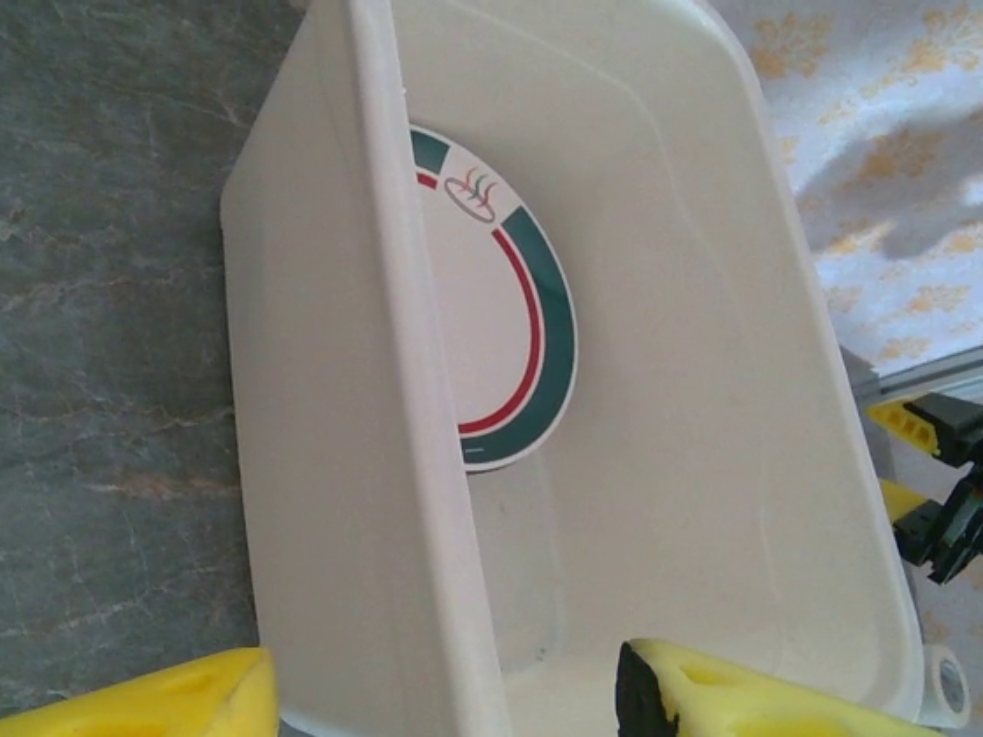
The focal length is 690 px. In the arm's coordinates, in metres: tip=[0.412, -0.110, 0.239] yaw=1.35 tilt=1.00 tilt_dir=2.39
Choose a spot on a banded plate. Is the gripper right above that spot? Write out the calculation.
Banded plate: at (515, 334)
Going straight down, the gripper lands at: (97, 681)
Error right in the image ≈ 0.174 m
Error up in the image ≈ 0.177 m
Image right, in the arm's axes = (cos(yaw), sin(yaw)) = (cos(1.35), sin(1.35)) = (0.219, 0.976)
Image up, in the arm's axes = (-sin(yaw), cos(yaw)) = (-0.976, 0.219)
Move = error right · image right + error up · image up = 0.174 · (0.219, 0.976) + 0.177 · (-0.976, 0.219) = (-0.135, 0.209) m
Target = tip + move = (0.412, -0.110) + (-0.135, 0.209) = (0.277, 0.099) m
Distance to move = √((-0.135)² + 0.209²) = 0.249 m
Lined up (within 0.02 m)? 0.249 ≥ 0.02, so no
